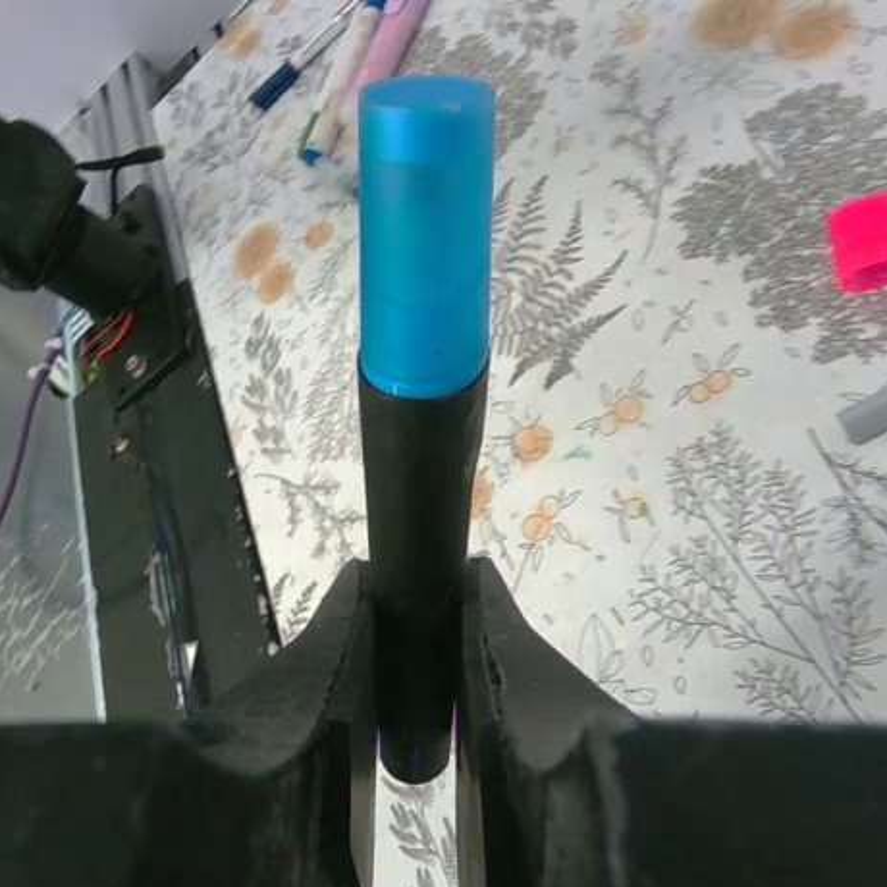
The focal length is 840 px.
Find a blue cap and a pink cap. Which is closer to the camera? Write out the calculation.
Blue cap: pixel (423, 114), depth ≈ 8.3 cm
Pink cap: pixel (876, 261), depth ≈ 29.0 cm
Depths: 8.3 < 29.0
Closer to the camera: blue cap
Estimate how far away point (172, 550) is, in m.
0.47
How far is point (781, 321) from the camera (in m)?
0.32
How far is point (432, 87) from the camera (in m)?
0.09
